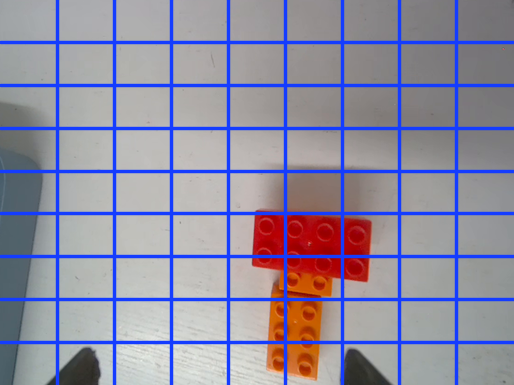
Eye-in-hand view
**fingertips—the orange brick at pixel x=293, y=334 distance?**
11.9 cm

